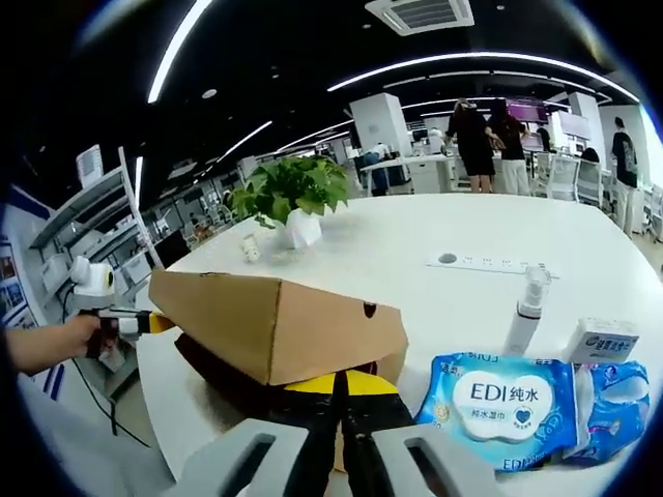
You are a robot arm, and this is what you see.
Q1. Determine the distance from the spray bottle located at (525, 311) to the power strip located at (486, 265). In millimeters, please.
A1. 242mm.

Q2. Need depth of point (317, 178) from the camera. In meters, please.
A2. 0.560m.

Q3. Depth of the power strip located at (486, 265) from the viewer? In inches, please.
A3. 14.2in.

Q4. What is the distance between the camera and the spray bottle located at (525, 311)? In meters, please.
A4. 0.149m.

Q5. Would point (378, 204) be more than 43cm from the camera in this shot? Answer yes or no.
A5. Yes.

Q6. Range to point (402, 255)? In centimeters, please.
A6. 48.4cm.

